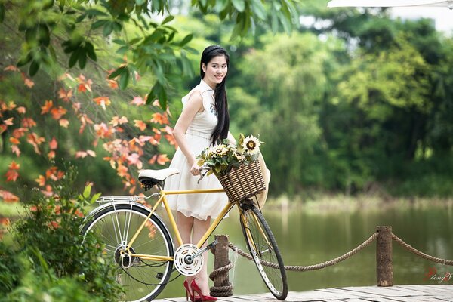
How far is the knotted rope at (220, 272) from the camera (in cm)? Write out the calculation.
Edges: (229, 261), (229, 296)
Physical size: about 23.1 cm
Size in pixels = 296 - 261 = 35 px
Focal length: about 1560 px
Distance from the camera = focal length * physical size / size in pixels = 1560 * 23.1 / 35 = 1029.6 cm
